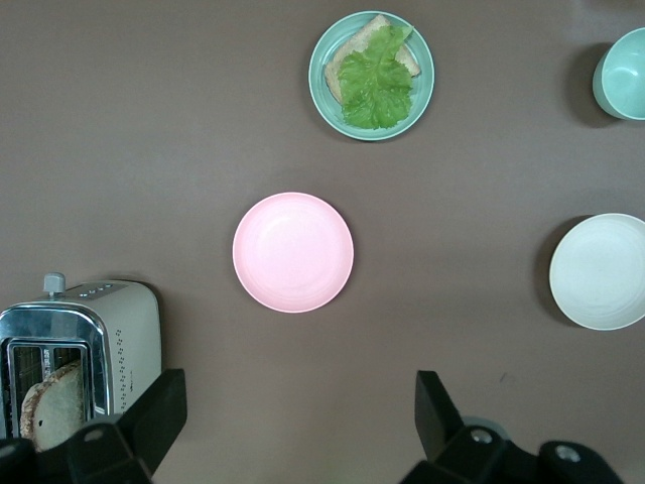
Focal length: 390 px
Question: The beige plate at (602, 270) vs the toaster at (86, 343): is the first one farther from the camera?
Answer: yes

Question: The spot at (197, 455) vs the spot at (344, 48): is the first one farther from the camera?
Answer: yes

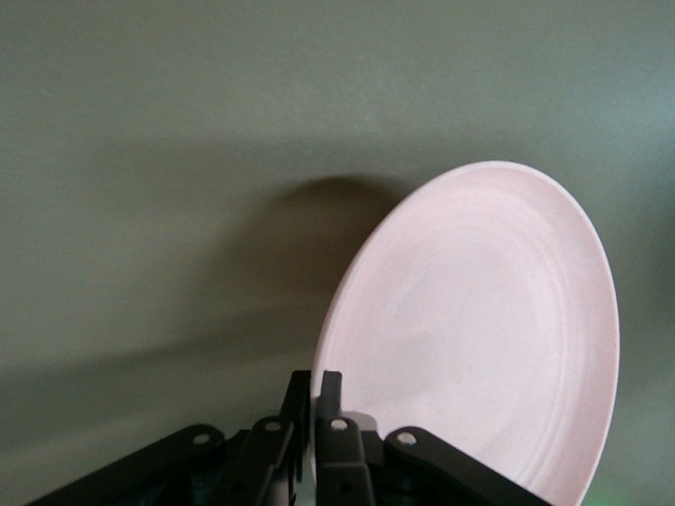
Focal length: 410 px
Question: The pink plate at (485, 328) vs the spot at (630, 343): is the first one farther from the camera?
Answer: no

Question: The spot at (487, 304) vs the spot at (596, 140): is the first one farther from the camera?
Answer: no

